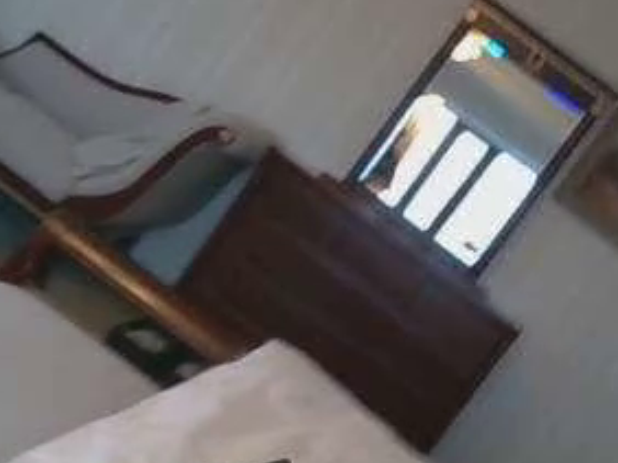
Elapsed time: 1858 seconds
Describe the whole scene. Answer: This is a tilted, blurry view of a room with pale walls. Dark wooden furniture and a pale upholstered seat stand along the wall, with a bright reflection showing in a framed mirror. Pale fabric fills part of the foreground.
Who's farther from the camera here, the dark dresser located at (340, 292) or point (108, 60)? Answer: point (108, 60)
What is the distance between the camera and point (371, 49) (m)? A rough figure will do. Answer: 3.7 m
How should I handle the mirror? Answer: Hold it firmly by its frame and avoid knocking or pressing on the glass.
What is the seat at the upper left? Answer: It is a pale upholstered sofa or armchair with dark wooden trim.
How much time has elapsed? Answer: The elapsed time is 1858 seconds.
